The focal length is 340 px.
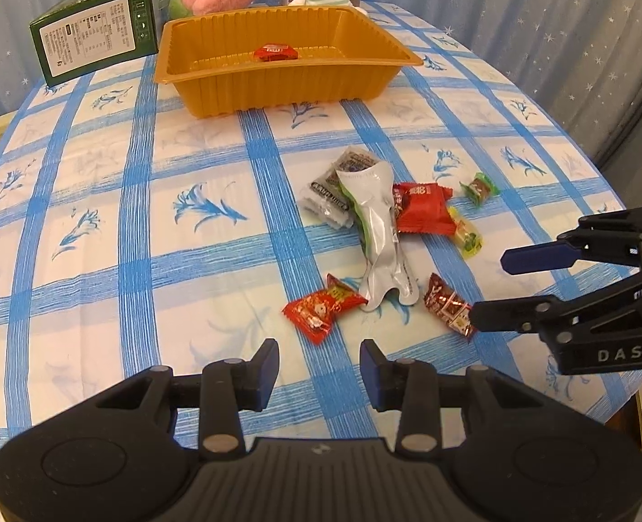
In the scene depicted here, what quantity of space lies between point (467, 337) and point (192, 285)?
197 millimetres

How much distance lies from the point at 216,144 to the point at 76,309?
0.197 m

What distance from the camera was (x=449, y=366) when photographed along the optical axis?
0.211 metres

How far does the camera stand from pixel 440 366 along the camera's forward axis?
0.211 m

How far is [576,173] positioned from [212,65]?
51.3cm

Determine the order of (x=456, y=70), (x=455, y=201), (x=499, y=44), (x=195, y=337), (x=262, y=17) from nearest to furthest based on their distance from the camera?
(x=195, y=337), (x=455, y=201), (x=262, y=17), (x=456, y=70), (x=499, y=44)

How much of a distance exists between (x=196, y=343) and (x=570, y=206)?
40.7cm

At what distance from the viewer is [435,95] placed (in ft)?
1.296

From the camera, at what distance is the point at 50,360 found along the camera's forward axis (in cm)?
17.9

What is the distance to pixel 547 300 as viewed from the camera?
0.139 m

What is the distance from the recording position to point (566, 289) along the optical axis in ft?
0.830

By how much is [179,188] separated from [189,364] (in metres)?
0.153

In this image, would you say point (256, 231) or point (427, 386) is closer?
point (427, 386)

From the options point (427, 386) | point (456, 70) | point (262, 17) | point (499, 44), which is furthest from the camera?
point (499, 44)

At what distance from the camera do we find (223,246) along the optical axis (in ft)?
0.801

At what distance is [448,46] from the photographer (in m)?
0.508

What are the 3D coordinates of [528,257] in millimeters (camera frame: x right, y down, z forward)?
(136, -3, 192)

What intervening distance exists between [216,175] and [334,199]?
4.30 inches

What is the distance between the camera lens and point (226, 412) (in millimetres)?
70

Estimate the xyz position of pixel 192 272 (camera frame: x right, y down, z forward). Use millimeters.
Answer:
(-92, 8, 231)

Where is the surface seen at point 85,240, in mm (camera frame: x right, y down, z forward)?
(-197, -18, 233)

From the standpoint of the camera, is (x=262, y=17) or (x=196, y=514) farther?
(x=262, y=17)
